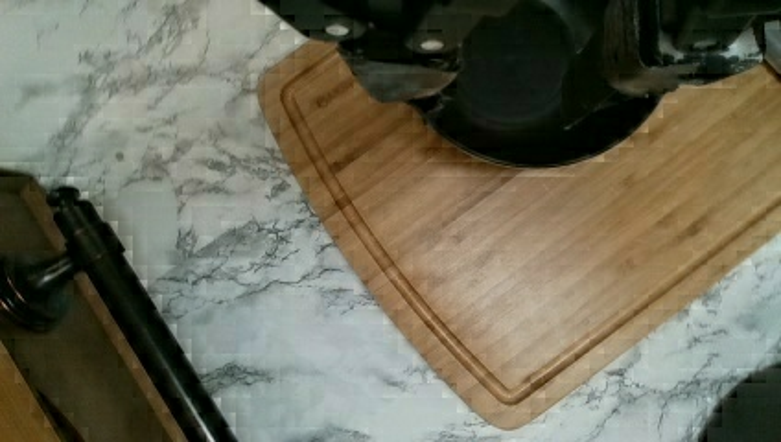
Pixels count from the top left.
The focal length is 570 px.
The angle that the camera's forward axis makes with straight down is 4°.
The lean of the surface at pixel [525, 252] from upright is 89°.
